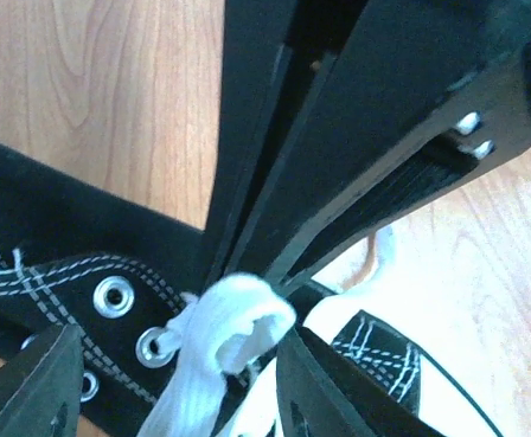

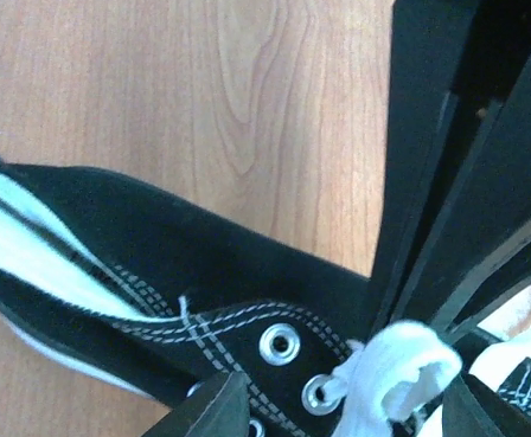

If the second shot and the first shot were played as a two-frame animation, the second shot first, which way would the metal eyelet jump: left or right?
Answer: left
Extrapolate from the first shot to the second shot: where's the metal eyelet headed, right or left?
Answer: right
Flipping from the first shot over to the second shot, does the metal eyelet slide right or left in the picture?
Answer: right
